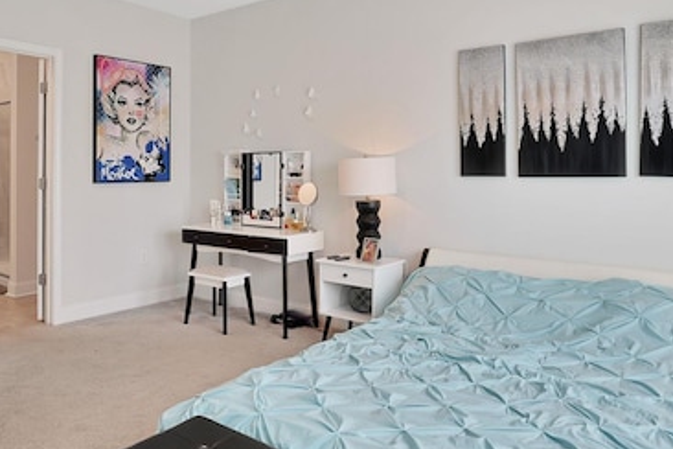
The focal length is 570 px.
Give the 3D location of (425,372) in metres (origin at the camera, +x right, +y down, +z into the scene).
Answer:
(0.32, 0.55, 2.29)

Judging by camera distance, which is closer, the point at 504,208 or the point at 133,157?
the point at 504,208

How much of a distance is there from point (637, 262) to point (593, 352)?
0.91m

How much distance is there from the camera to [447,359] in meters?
2.47

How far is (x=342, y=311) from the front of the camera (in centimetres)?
398

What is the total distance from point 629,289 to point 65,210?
3699 millimetres

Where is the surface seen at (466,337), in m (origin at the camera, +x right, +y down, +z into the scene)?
(0.58, 0.51, 2.82)

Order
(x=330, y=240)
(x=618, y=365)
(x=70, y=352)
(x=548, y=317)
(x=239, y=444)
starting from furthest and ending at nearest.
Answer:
(x=330, y=240), (x=70, y=352), (x=548, y=317), (x=618, y=365), (x=239, y=444)

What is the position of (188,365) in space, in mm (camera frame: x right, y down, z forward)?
(-929, 865, 3510)

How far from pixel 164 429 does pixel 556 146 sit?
8.76 ft

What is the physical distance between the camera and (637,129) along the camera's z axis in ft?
10.7

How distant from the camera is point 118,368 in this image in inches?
133

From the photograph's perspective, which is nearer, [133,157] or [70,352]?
[70,352]

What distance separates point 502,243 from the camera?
3.70 metres

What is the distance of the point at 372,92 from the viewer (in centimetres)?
413

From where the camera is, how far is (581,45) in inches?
131

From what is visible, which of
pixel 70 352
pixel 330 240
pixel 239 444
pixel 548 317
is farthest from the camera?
pixel 330 240

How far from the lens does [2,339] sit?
3.80 m

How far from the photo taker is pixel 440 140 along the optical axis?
3.86 metres

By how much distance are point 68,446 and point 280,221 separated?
248 centimetres

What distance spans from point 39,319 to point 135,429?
7.15ft

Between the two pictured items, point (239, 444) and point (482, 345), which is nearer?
point (239, 444)

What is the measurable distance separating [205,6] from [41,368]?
315 cm
